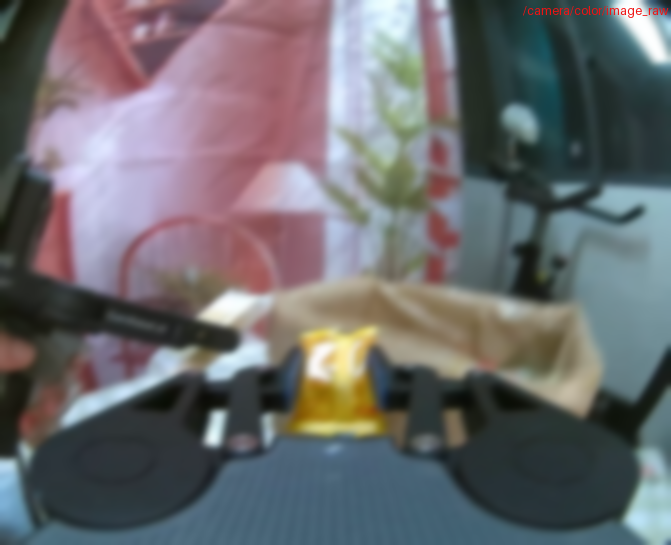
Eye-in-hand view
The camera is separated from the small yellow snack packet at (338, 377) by 127mm.
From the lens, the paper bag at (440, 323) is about 392mm away.
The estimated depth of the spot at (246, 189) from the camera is 701mm.
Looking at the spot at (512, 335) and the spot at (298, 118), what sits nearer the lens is the spot at (512, 335).
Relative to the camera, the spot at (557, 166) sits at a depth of 1238mm.
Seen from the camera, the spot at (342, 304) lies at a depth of 399mm.
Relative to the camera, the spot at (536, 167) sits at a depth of 1369mm.
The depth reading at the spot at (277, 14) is 624mm.
